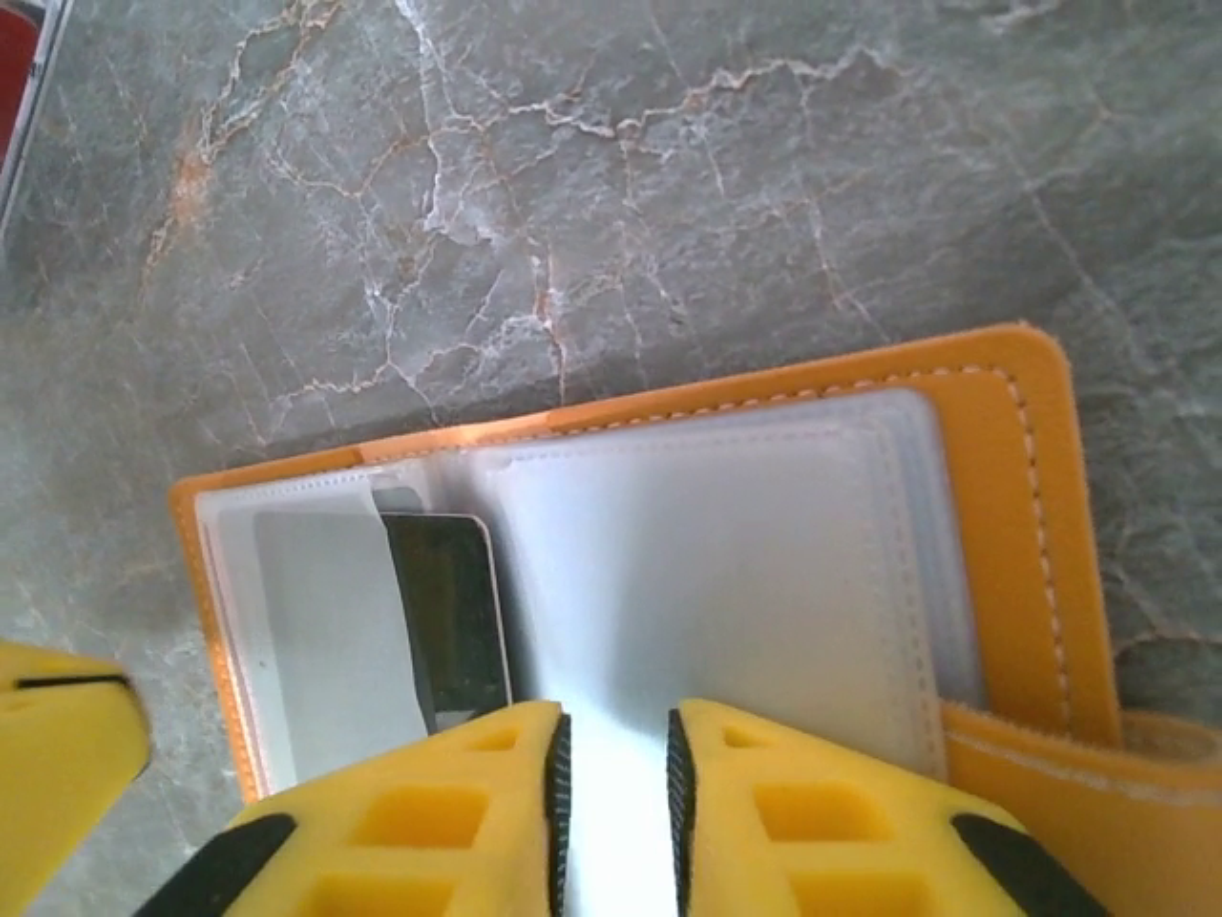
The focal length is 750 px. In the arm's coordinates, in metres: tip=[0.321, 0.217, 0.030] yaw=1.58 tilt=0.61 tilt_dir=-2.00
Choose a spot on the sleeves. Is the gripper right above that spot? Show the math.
Sleeves: pixel (707, 554)
Going straight down, the gripper lands at: (641, 715)
Gap right in the image ≈ 0.009 m
Gap up in the image ≈ 0.024 m
Image right, in the arm's axes = (cos(yaw), sin(yaw)) = (cos(1.58), sin(1.58)) = (-0.009, 1.000)
Image up, in the arm's axes = (-sin(yaw), cos(yaw)) = (-1.000, -0.009)
Move = gap right · image right + gap up · image up = 0.009 · (-0.009, 1.000) + 0.024 · (-1.000, -0.009) = (-0.024, 0.009) m
Target = tip + move = (0.321, 0.217) + (-0.024, 0.009) = (0.297, 0.226) m
Length of the move = √((-0.024)² + 0.009²) = 0.026 m
Lined up (within 0.02 m)? 0.026 ≥ 0.02, so no
